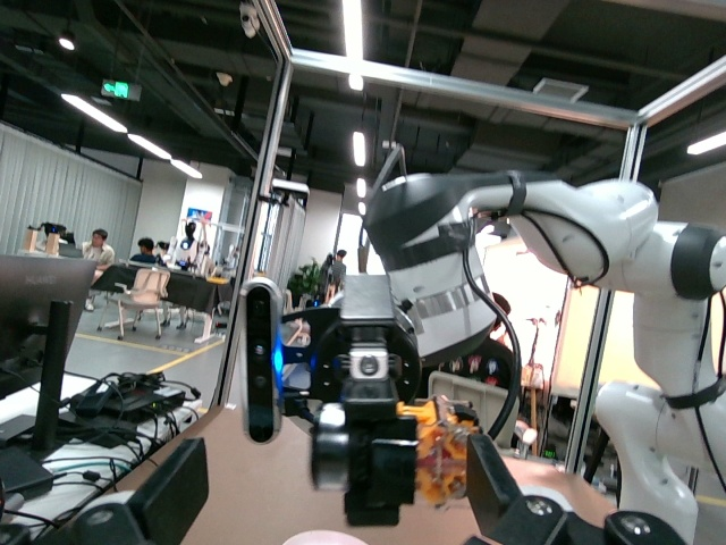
Out of the point at column 79, row 467 and the point at column 406, row 228, closest to the camera is the point at column 406, row 228.
Judging by eye, the point at column 674, row 441 is 28.5 inches from the camera.
Of the point at column 437, row 460 and the point at column 683, row 433, the camera is farther from the point at column 683, row 433.
Seen from the camera, the point at column 431, row 527 lies at a depth of 37.2 inches.
The point at column 634, row 487 sits 30.8 inches from the camera.
The 3D distance between the point at column 406, row 228 and the point at column 431, row 527 comes to 31.7 inches.
